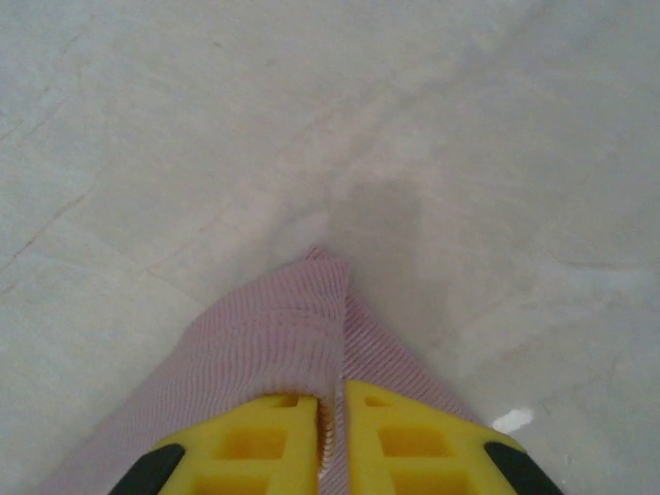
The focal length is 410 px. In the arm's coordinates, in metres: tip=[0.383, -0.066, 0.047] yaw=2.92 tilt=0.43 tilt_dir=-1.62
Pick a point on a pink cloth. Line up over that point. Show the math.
Pink cloth: pixel (290, 332)
Spot straight below the gripper: (338, 363)
Error right in the image ≈ -0.011 m
Error up in the image ≈ 0.014 m
Image right, in the arm's axes = (cos(yaw), sin(yaw)) = (cos(2.92), sin(2.92)) = (-0.976, 0.220)
Image up, in the arm's axes = (-sin(yaw), cos(yaw)) = (-0.220, -0.976)
Move = error right · image right + error up · image up = -0.011 · (-0.976, 0.220) + 0.014 · (-0.220, -0.976) = (0.008, -0.016) m
New position = tip + move = (0.383, -0.066) + (0.008, -0.016) = (0.391, -0.082) m
Length of the move = √(0.008² + (-0.016)²) = 0.018 m
Lined up before moving (within 0.02 m)? 0.018 < 0.02, so yes
